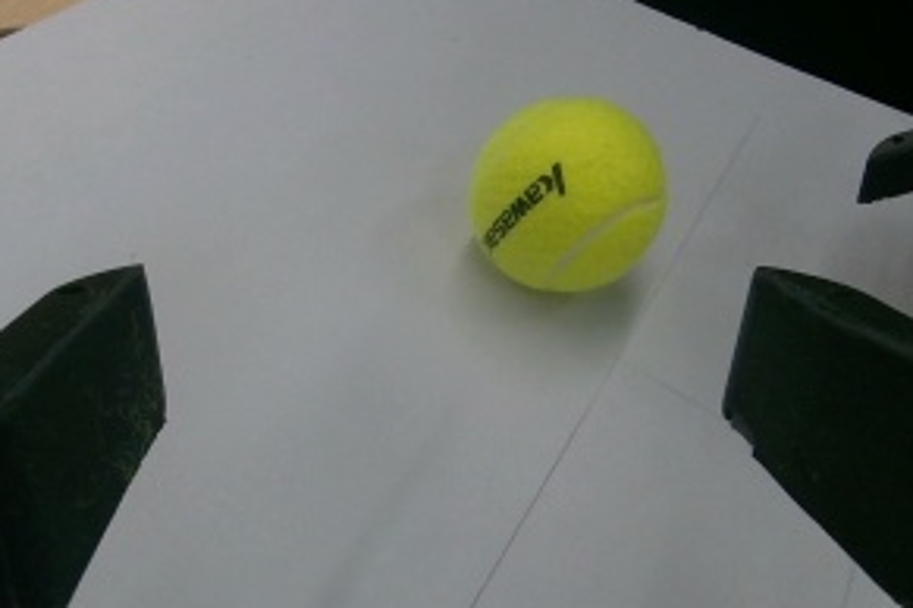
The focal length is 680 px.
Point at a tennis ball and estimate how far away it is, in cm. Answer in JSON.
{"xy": [569, 199], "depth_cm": 20.8}
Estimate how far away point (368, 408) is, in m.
0.217
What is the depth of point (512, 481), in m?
0.210
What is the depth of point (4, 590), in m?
0.069
